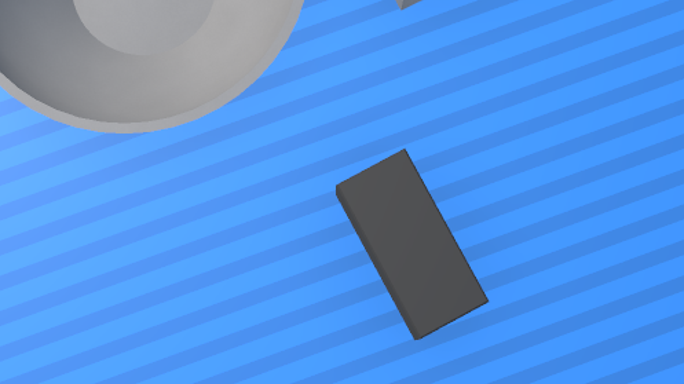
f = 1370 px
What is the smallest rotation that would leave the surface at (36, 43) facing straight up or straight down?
about 48 deg
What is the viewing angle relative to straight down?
about 7 deg
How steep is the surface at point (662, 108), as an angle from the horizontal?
about 0 deg
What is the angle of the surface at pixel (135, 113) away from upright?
about 30 deg
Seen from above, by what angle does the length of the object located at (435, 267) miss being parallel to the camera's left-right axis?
about 62 deg
